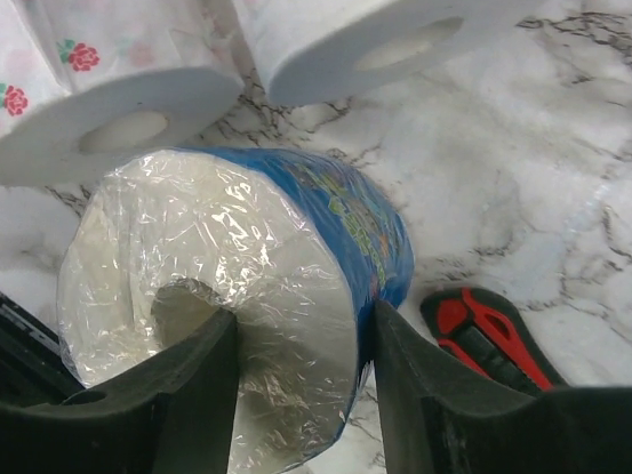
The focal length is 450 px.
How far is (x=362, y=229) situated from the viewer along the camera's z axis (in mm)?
149

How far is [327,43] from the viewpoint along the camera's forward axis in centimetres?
12.9

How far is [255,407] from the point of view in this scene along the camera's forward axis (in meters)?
0.14

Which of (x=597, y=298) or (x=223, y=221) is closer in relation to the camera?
(x=223, y=221)

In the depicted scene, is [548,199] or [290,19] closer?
[290,19]

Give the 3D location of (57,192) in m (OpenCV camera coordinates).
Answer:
(-0.162, -0.028, 0.284)

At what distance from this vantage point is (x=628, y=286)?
20.1 cm

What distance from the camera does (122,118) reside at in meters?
0.20

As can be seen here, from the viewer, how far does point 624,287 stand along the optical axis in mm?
201

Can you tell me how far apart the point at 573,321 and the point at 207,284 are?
176mm

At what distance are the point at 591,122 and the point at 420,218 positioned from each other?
86 millimetres

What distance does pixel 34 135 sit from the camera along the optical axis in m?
0.16

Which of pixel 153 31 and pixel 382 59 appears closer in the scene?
pixel 153 31

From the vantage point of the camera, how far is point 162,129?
221 mm

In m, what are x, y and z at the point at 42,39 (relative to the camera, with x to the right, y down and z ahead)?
(-0.086, -0.062, 0.145)

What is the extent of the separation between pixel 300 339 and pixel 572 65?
0.17 m

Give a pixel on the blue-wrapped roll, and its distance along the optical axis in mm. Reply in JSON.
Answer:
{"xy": [302, 239], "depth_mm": 121}

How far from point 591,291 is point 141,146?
0.757 feet
